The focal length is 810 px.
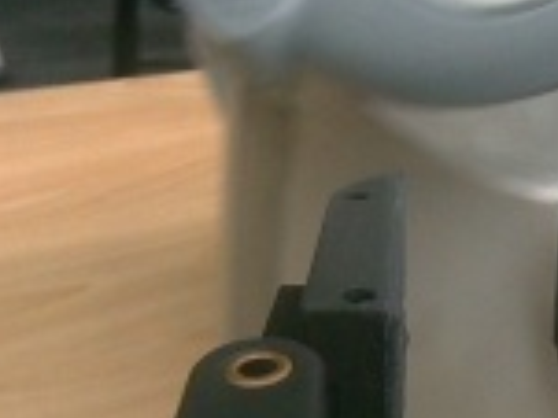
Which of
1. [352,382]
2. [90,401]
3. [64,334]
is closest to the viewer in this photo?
[352,382]

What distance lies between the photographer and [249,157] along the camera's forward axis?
223mm

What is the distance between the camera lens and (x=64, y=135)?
1.791ft

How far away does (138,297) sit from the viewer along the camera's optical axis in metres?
0.44

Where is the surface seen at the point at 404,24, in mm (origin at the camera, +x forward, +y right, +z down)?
(131, 21, -30)

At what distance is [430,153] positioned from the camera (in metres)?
0.15

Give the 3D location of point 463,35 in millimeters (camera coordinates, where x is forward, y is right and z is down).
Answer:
(123, 29, -27)

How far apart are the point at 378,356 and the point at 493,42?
6.3 cm

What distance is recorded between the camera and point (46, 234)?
1.555ft

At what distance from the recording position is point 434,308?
16.3 centimetres

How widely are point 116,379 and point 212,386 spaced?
1.130 feet

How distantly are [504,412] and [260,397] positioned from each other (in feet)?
0.38

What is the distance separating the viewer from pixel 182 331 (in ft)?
1.41

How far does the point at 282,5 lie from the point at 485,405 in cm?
9.3

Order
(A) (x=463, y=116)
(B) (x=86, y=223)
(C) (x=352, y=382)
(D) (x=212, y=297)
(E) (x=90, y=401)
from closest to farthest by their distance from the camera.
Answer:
(C) (x=352, y=382), (A) (x=463, y=116), (E) (x=90, y=401), (D) (x=212, y=297), (B) (x=86, y=223)

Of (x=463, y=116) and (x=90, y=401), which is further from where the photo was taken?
(x=90, y=401)

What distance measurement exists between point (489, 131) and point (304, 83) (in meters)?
0.04

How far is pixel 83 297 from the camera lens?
17.29 inches

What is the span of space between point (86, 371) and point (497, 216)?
0.30m

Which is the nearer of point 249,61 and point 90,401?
point 249,61

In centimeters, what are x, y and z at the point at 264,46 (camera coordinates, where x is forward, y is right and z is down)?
(15.3, -0.2, -3.0)

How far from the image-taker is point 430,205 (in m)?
0.15

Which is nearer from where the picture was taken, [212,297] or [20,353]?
[20,353]
